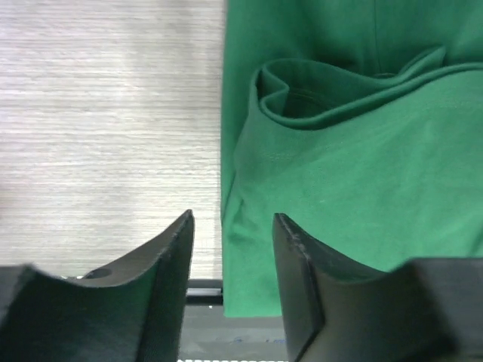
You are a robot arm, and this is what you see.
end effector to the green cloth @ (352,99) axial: 2.3 in.
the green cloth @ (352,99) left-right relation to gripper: Right.
